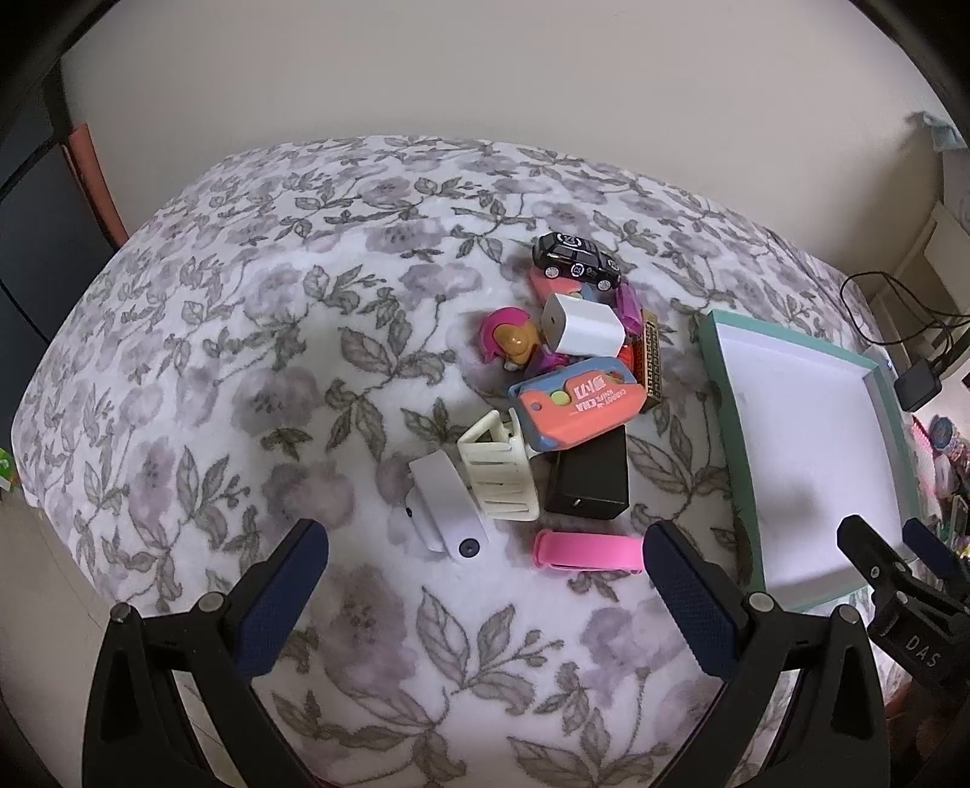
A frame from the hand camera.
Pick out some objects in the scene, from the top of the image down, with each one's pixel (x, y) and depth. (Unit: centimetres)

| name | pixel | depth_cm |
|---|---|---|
| black toy car | [556, 254] | 25.1 |
| orange and blue box | [543, 287] | 27.0 |
| pink plastic clip | [628, 308] | 24.3 |
| white plastic device | [570, 326] | 20.8 |
| pink and brown toy | [509, 333] | 22.1 |
| orange and blue box | [564, 408] | 18.3 |
| white plastic device | [495, 457] | 17.5 |
| black box | [589, 479] | 18.7 |
| white plastic device | [439, 505] | 16.4 |
| pink plastic clip | [565, 551] | 16.7 |

